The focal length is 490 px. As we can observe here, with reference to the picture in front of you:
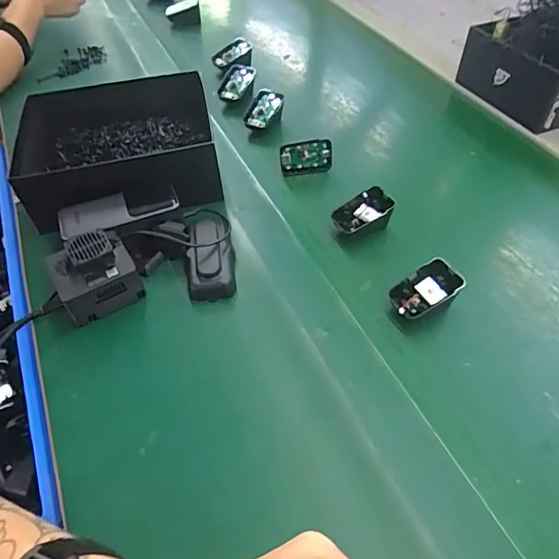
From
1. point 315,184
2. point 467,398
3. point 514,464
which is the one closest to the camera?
point 514,464

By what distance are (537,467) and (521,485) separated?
0.02m

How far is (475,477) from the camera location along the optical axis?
39.8cm

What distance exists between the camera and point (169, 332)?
50.2 centimetres

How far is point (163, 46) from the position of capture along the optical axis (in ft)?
3.34

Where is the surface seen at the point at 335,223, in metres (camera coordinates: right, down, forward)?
(0.067, -0.067, 0.582)

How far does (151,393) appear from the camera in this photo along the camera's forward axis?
45.9 cm

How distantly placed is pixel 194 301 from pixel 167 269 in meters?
0.07

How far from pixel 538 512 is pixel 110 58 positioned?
969 millimetres

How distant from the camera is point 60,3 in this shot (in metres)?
0.91

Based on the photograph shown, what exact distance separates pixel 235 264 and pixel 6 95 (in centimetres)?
59.1

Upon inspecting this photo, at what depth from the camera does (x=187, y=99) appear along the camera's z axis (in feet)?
2.27

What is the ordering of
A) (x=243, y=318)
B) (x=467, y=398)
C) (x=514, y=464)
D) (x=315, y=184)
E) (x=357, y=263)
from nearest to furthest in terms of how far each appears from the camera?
(x=514, y=464) → (x=467, y=398) → (x=243, y=318) → (x=357, y=263) → (x=315, y=184)

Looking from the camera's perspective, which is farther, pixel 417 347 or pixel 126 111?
pixel 126 111

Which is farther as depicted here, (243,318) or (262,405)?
(243,318)

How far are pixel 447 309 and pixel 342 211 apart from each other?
164mm

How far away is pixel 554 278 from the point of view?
1.782 feet

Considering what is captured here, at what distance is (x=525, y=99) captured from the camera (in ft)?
2.36

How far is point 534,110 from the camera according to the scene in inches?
27.83

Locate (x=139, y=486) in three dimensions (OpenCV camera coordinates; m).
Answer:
(-0.116, 0.171, 0.405)

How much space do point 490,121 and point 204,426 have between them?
675 mm

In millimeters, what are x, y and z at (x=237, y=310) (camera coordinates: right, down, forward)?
(-44, 32, 511)

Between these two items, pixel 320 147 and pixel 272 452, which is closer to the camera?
pixel 272 452
